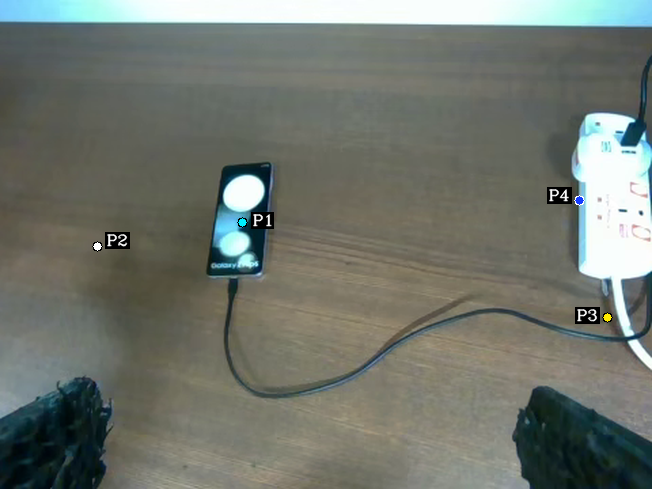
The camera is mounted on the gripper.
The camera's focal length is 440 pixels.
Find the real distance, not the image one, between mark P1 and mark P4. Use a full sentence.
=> As the crow flies, mark P1 to mark P4 is 40.5cm.
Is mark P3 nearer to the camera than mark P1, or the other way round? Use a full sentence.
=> From the camera's viewpoint, the closer of mark P1 and mark P3 is mark P3.
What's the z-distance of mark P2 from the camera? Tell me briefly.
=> The range from the camera to mark P2 is 58.4cm.
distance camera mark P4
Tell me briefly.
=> The distance between the lens and mark P4 is 51.5cm.
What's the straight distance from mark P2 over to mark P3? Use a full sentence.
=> The distance separating mark P2 and mark P3 is roughly 61.2cm.
